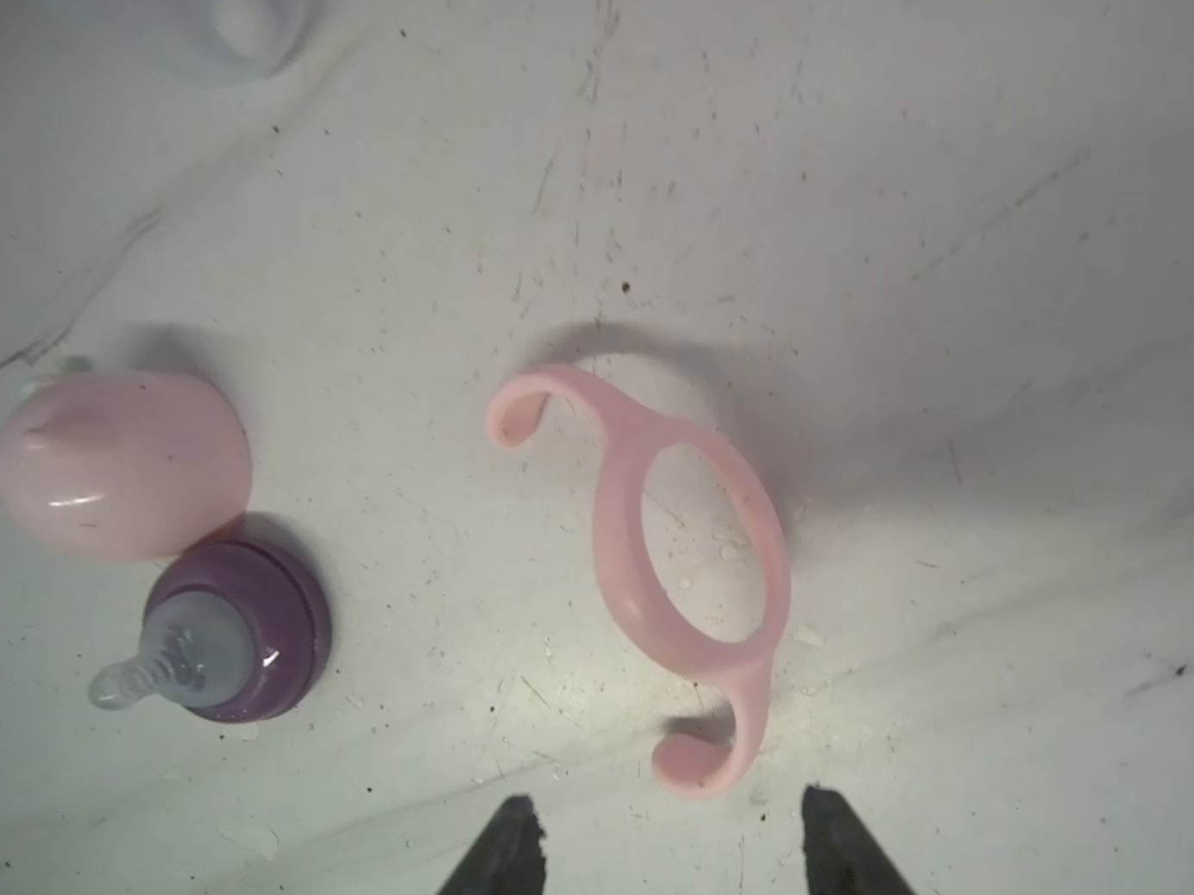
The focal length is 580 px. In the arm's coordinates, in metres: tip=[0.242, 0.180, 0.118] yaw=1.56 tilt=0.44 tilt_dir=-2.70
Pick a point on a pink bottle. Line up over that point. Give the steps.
Pink bottle: at (116, 466)
Where the gripper would land: (731, 634)
Error right in the picture ≈ -0.197 m
Error up in the picture ≈ 0.051 m
Picture right, in the arm's axes = (cos(yaw), sin(yaw)) = (cos(1.56), sin(1.56)) = (0.011, 1.000)
Picture up, in the arm's axes = (-sin(yaw), cos(yaw)) = (-1.000, 0.011)
Move = error right · picture right + error up · picture up = -0.197 · (0.011, 1.000) + 0.051 · (-1.000, 0.011) = (-0.053, -0.196) m
New position = tip + move = (0.242, 0.180) + (-0.053, -0.196) = (0.189, -0.016) m
Distance to move = √((-0.053)² + (-0.196)²) = 0.203 m
Lined up already (within 0.02 m)? 0.203 ≥ 0.02, so no
